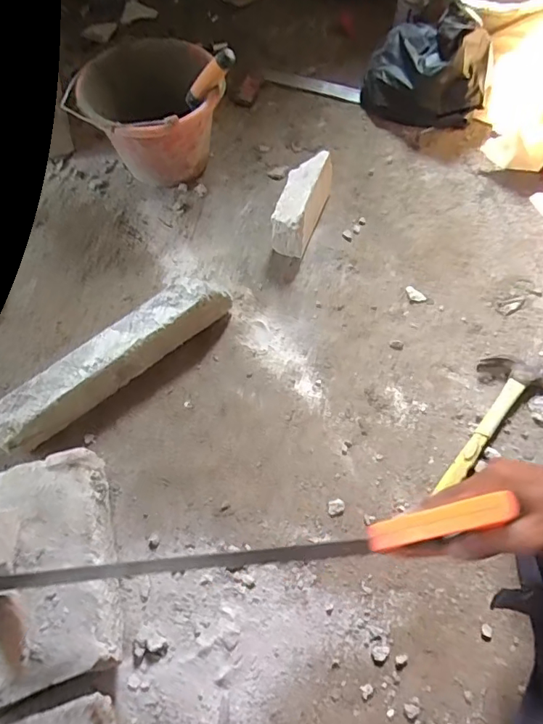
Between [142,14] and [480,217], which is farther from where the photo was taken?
[142,14]

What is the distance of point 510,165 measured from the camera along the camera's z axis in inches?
36.87

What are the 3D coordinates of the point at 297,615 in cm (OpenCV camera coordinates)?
(3.2, 31.2, 59.9)

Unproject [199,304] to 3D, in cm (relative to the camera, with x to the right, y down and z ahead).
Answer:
(-10.8, -8.7, 73.3)

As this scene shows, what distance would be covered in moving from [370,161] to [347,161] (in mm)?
47

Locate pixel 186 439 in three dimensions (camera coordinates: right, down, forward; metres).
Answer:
(-0.125, 0.115, 0.716)

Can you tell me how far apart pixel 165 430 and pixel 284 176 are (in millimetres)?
558

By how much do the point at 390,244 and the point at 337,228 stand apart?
0.327 feet

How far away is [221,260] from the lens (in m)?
0.857

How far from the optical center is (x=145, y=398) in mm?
752

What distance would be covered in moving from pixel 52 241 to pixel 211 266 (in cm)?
31.0

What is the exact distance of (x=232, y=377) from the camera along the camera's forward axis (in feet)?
2.485

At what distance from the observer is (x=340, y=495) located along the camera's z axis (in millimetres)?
668

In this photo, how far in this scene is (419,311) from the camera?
804mm

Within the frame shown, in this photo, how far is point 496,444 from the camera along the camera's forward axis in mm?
697

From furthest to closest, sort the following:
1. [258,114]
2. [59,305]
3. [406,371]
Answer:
[258,114], [59,305], [406,371]

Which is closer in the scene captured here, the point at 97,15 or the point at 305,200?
the point at 305,200

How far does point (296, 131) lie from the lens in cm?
102.4

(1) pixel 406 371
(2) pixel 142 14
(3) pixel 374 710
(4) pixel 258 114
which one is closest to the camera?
(3) pixel 374 710

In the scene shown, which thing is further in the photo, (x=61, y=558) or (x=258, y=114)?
(x=258, y=114)

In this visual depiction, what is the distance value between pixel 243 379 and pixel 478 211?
0.543 m

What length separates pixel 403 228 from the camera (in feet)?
2.912

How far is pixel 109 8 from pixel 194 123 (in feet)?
2.618
